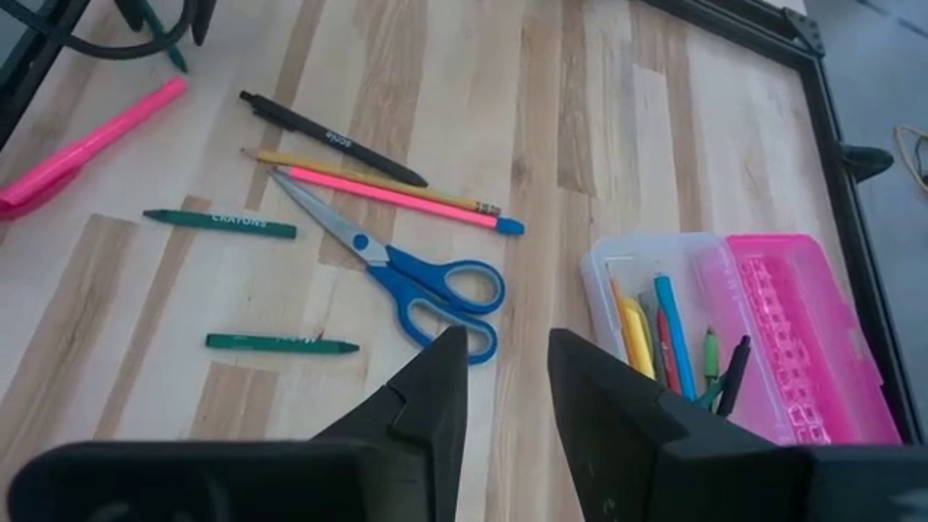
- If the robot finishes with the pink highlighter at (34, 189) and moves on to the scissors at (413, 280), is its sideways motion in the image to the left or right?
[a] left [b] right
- [b]
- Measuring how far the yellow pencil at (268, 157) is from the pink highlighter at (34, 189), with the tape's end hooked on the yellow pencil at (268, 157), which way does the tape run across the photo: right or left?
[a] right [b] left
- [b]
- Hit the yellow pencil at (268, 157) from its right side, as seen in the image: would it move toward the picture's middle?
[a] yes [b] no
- [b]
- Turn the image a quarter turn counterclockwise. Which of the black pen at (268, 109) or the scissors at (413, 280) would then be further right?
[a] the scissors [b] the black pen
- [a]
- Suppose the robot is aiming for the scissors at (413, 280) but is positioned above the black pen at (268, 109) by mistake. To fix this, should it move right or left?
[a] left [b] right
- [b]
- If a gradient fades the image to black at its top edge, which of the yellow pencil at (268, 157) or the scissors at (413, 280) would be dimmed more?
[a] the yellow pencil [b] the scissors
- [a]
